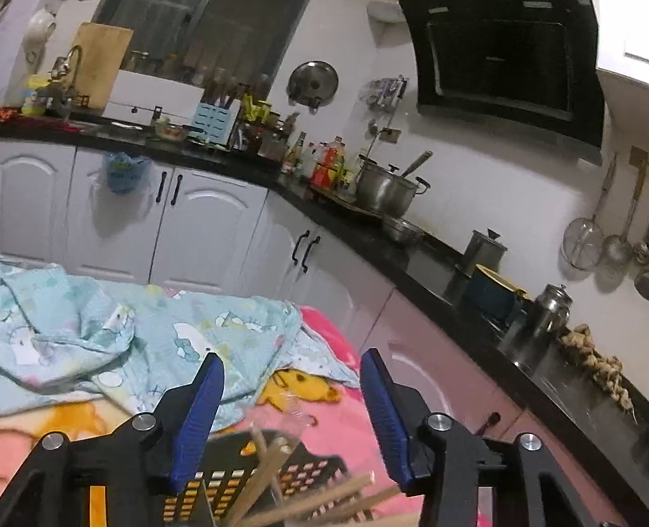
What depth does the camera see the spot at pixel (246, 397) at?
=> That's 0.392m.
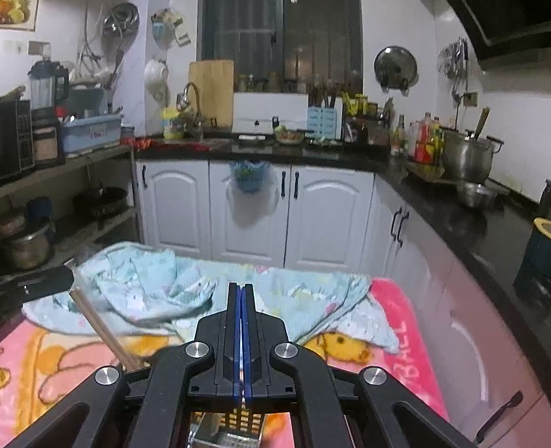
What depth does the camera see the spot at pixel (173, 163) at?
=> That's 1.400m.
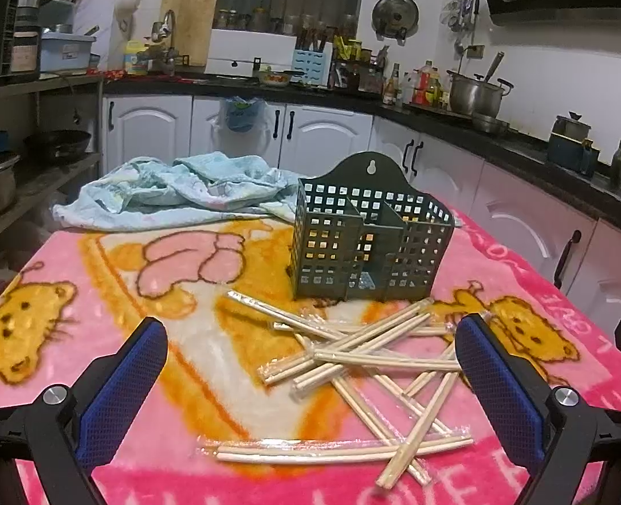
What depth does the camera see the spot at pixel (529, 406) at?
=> That's 0.067m.
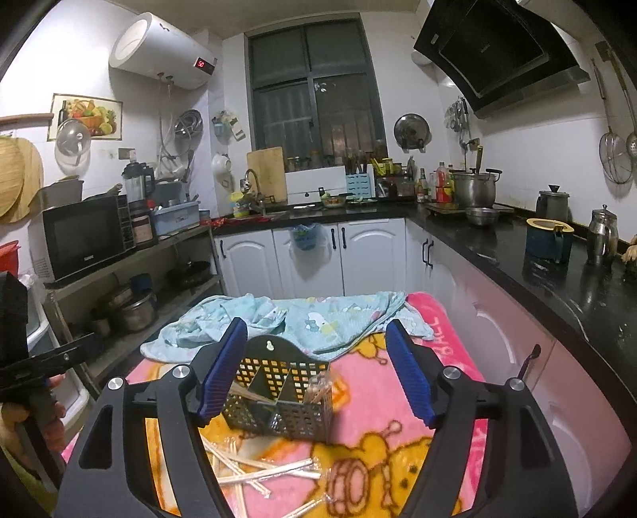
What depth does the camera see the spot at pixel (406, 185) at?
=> That's 1.691m.
